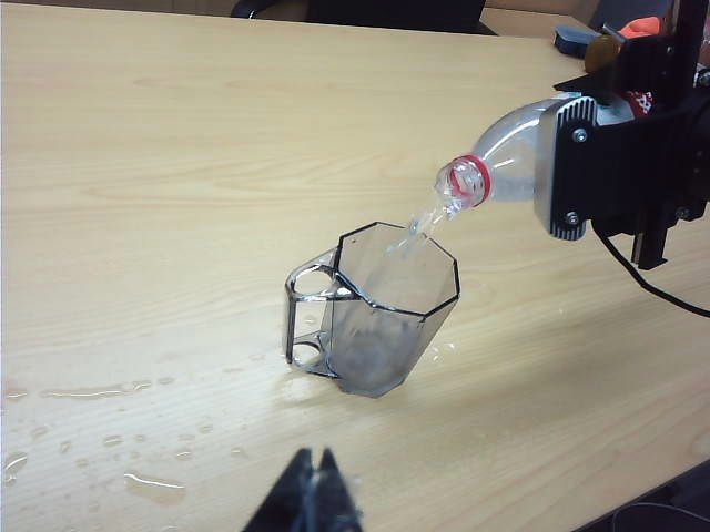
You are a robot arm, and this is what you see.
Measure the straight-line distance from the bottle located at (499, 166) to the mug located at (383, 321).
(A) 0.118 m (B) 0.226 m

(A)

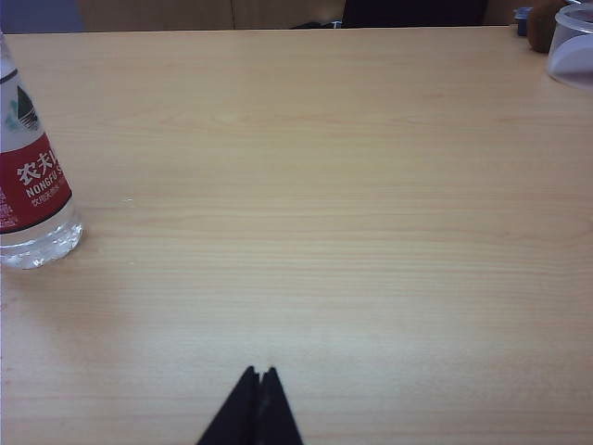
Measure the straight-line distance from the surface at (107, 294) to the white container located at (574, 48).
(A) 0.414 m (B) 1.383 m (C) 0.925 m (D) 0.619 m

(D)

